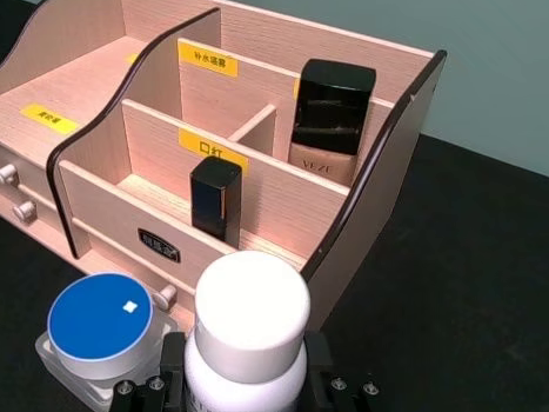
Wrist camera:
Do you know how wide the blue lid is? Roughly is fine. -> 53 mm.
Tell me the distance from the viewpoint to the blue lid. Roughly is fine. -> 236 mm.
